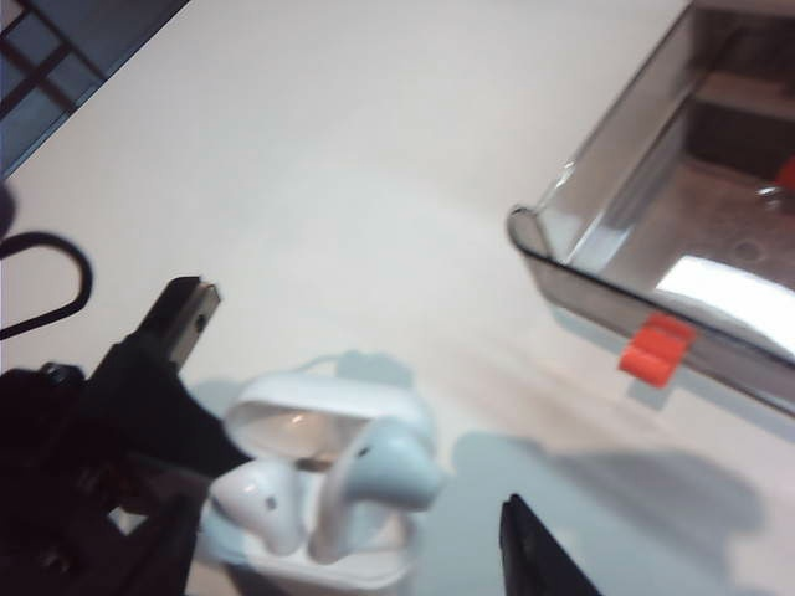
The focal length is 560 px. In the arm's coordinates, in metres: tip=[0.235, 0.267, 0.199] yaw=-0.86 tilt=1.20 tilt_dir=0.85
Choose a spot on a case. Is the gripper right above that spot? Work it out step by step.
Case: pixel (312, 546)
Going straight down, the gripper lands at: (361, 521)
Error right in the picture ≈ -0.011 m
Error up in the picture ≈ -0.004 m
Picture right, in the arm's axes = (cos(yaw), sin(yaw)) = (cos(-0.86), sin(-0.86)) = (0.652, -0.758)
Picture up, in the arm's axes = (-sin(yaw), cos(yaw)) = (0.758, 0.652)
Move = error right · picture right + error up · picture up = -0.011 · (0.652, -0.758) + (-0.004) · (0.758, 0.652) = (-0.010, 0.006) m
Goal = tip + move = (0.235, 0.267) + (-0.010, 0.006) = (0.225, 0.273) m
Distance to move = √((-0.010)² + 0.006²) = 0.012 m
Lined up (within 0.02 m)? 0.012 < 0.02, so yes
